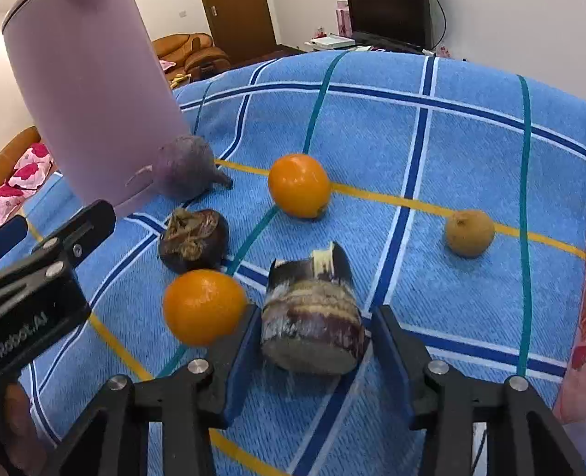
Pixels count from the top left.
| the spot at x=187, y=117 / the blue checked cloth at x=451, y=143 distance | 0.28 m. |
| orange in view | Yes. |
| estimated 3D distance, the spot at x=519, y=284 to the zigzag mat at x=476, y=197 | No zigzag mat in this image. |
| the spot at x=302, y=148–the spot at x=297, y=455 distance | 0.19 m. |
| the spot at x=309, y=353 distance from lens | 0.09 m. |
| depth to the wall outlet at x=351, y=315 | Not visible. |
